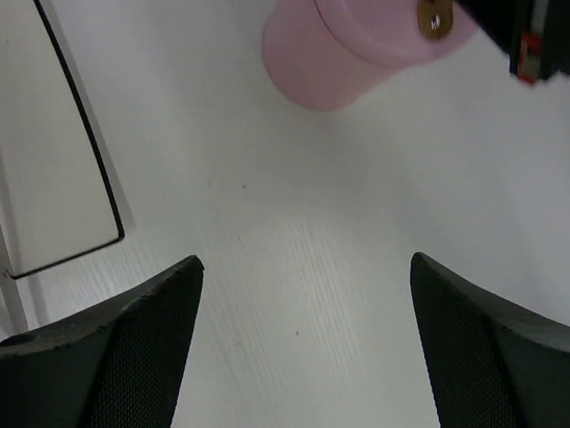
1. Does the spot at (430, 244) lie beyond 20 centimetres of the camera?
yes
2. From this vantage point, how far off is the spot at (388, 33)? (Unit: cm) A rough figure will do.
roughly 20 centimetres
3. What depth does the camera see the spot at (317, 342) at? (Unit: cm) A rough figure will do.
roughly 37 centimetres
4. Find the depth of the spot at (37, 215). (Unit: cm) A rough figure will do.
roughly 31 centimetres
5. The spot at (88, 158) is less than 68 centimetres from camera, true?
yes
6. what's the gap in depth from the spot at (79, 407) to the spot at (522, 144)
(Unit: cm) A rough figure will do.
roughly 34 centimetres
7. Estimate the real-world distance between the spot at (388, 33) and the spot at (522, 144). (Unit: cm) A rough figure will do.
roughly 29 centimetres
